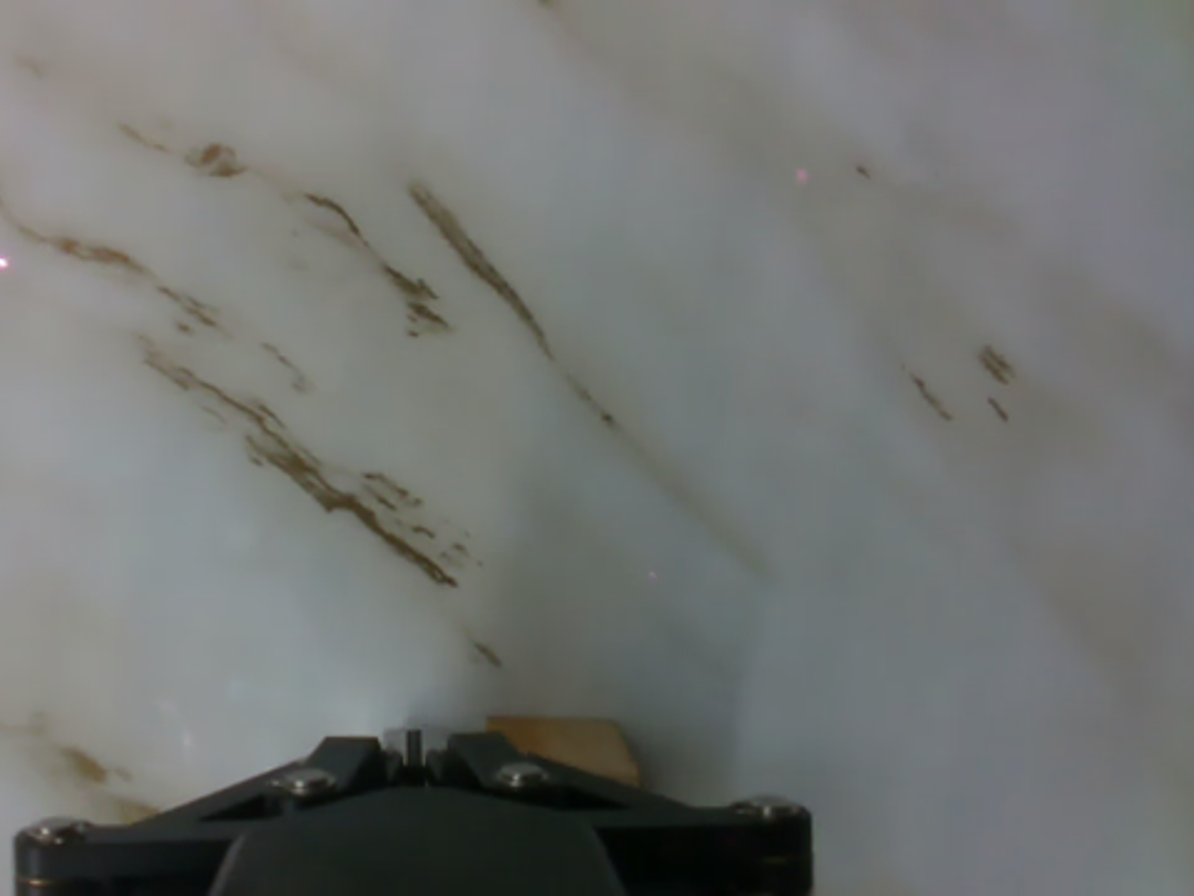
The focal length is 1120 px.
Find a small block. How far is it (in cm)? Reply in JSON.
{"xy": [573, 742], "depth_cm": 25.4}
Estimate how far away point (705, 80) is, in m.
0.25
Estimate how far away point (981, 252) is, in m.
0.26
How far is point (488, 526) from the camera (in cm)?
25.9
